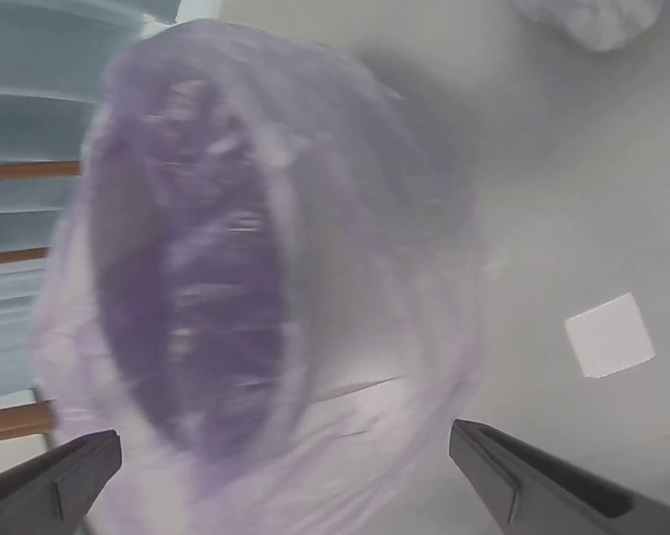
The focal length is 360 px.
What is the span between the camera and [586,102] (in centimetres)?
22.7

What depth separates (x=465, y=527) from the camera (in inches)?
13.04

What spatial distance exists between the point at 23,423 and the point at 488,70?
63.6 centimetres

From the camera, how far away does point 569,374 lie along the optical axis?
263 mm

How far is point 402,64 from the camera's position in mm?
311

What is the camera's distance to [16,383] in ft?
6.495

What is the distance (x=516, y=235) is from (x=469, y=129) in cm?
9.8

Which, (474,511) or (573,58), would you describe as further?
(474,511)

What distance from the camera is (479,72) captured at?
27.4 centimetres

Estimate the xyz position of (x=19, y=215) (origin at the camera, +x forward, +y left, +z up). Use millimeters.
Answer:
(679, 777, 128)

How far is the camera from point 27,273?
93.3 cm

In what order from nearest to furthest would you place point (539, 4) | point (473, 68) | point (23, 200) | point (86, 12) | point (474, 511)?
1. point (539, 4)
2. point (473, 68)
3. point (474, 511)
4. point (86, 12)
5. point (23, 200)

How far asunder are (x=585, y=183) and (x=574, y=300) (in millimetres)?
90

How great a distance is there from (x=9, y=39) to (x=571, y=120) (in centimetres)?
73.0

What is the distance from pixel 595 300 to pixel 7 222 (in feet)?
3.576

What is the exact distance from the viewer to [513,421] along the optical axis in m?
0.295

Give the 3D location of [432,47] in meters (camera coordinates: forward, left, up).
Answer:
(0.290, -0.092, 0.197)

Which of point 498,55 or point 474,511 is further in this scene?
point 474,511

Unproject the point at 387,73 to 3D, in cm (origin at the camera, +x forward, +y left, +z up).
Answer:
(32.1, -5.4, 18.6)

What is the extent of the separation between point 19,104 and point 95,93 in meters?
0.168

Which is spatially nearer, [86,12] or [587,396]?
[587,396]

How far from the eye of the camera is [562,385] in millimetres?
267

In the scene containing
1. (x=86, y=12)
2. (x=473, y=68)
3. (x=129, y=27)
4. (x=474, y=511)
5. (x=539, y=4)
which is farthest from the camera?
(x=129, y=27)
